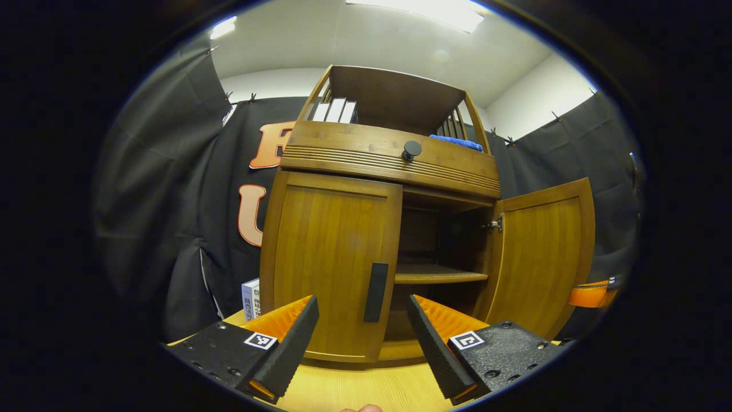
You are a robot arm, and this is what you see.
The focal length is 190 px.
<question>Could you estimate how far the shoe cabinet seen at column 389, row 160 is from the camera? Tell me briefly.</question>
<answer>It's roughly 15.3 in from the lens.</answer>
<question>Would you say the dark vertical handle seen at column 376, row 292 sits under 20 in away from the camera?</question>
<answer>Yes.</answer>
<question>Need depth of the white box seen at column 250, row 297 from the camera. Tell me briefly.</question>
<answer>The camera is 15.9 in from the white box seen at column 250, row 297.</answer>
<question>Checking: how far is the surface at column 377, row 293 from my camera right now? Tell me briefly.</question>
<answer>It's 12.2 in away.</answer>
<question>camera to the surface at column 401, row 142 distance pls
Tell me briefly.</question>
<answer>The surface at column 401, row 142 sits about 15.9 in away.</answer>
